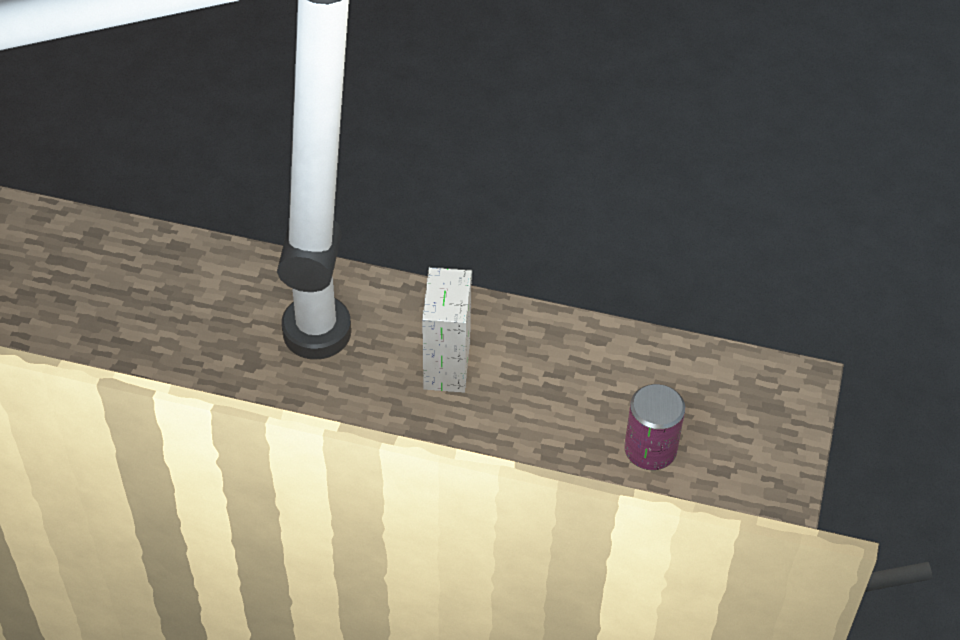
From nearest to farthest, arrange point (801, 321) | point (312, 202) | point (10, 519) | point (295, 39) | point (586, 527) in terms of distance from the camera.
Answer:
1. point (586, 527)
2. point (10, 519)
3. point (312, 202)
4. point (801, 321)
5. point (295, 39)

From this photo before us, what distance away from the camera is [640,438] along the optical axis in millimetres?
2385

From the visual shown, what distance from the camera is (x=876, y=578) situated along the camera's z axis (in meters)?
2.19

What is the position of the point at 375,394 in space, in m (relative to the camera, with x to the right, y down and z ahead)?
(-0.149, 0.106, 2.510)

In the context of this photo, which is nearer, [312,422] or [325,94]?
[312,422]

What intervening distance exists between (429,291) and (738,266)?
1.20 m

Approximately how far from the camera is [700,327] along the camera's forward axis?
3.37 m

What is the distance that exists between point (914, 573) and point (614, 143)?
5.423ft

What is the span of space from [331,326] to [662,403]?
497 mm

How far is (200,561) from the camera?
2.02 metres

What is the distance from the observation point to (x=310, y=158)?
2.23 m

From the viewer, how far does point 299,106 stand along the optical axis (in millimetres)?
2173

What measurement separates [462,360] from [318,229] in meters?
0.28

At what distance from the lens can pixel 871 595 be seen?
3023mm

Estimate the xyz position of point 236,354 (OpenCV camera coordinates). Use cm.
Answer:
(-35.2, 5.0, 254.9)

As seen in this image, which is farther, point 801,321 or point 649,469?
point 801,321

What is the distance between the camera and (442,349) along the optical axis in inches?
95.94
